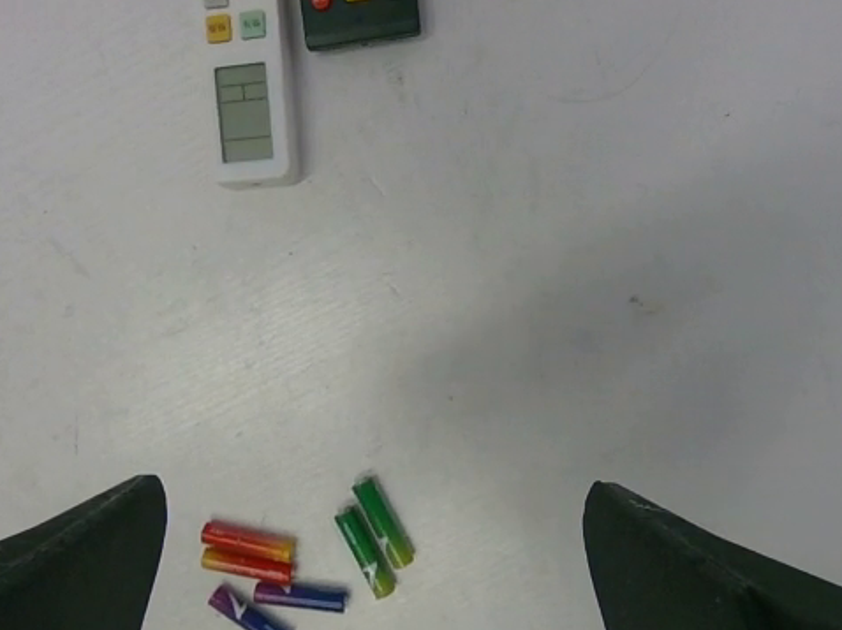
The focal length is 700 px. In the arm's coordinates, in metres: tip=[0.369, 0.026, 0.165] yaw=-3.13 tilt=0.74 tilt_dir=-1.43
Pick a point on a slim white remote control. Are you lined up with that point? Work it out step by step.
Slim white remote control: pixel (251, 90)
Going straight down, the gripper lands at: (422, 402)
Offset right in the image ≈ -0.068 m
Offset up in the image ≈ 0.128 m
Image right, in the arm's axes = (cos(yaw), sin(yaw)) = (cos(-3.13), sin(-3.13)) = (-1.000, -0.012)
Image up, in the arm's axes = (-sin(yaw), cos(yaw)) = (0.012, -1.000)
Move = offset right × image right + offset up × image up = -0.068 × (-1.000, -0.012) + 0.128 × (0.012, -1.000) = (0.070, -0.127) m
Goal = tip + move = (0.369, 0.026) + (0.070, -0.127) = (0.439, -0.101) m
Length of the move = √(0.070² + (-0.127)²) = 0.145 m
Lined up (within 0.02 m)? 0.145 ≥ 0.02, so no
